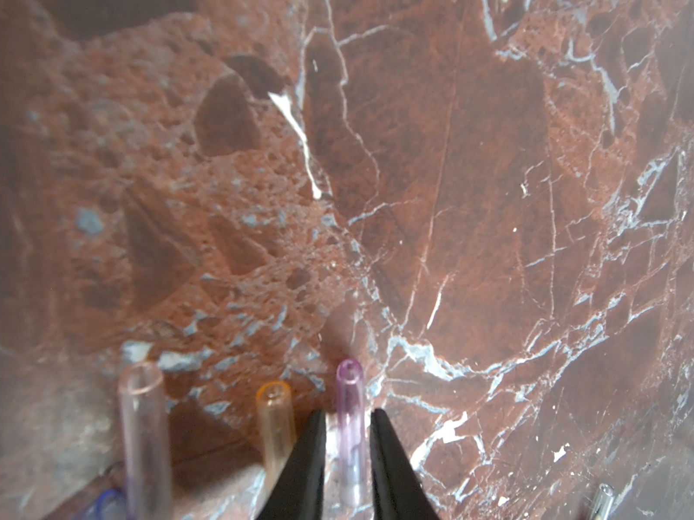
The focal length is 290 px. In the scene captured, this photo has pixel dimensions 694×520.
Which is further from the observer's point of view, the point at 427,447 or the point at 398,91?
the point at 427,447

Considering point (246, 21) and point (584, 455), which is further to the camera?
point (584, 455)

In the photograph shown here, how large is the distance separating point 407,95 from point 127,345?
9.9cm

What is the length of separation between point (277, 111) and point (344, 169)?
0.023 m

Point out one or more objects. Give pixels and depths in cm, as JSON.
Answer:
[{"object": "orange cap", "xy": [275, 414], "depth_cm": 8.8}, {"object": "purple cap", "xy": [349, 397], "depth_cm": 9.9}, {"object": "pink cap", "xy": [141, 414], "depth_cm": 7.3}]

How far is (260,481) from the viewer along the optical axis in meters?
0.091

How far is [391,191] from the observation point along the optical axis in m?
0.093

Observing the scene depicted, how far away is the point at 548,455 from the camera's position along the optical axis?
0.563 ft

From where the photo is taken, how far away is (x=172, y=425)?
77mm

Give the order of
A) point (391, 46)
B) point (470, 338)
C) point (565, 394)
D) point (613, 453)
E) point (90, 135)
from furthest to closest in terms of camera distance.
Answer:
point (613, 453) > point (565, 394) > point (470, 338) > point (391, 46) > point (90, 135)

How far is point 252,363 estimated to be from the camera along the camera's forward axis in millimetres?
84

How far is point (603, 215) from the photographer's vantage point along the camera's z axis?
0.150 metres

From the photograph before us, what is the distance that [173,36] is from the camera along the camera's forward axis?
0.063m

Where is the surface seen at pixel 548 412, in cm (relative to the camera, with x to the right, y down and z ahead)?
(11.2, 7.9, 16.2)

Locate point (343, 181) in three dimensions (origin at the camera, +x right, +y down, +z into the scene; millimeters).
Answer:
(-1, -21, 86)

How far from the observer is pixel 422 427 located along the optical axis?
0.119 metres

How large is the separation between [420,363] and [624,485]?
268 millimetres

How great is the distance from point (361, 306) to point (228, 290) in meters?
0.041
